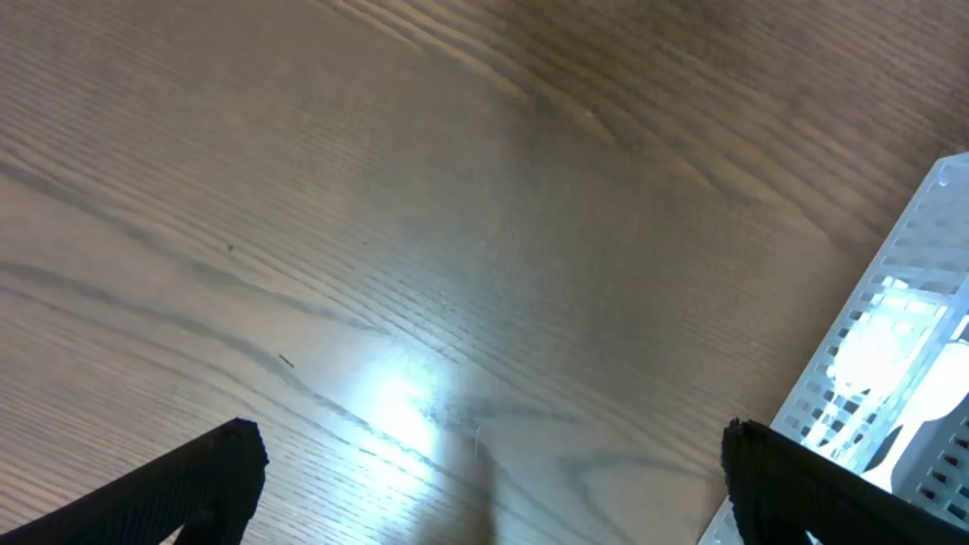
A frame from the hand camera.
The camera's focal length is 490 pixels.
The white spoon at (936, 398) - right of the hand or not?
Yes.

Determine the axial distance between the fingertips and the white spoon at (936, 398). I need it in metres.
0.185 metres.

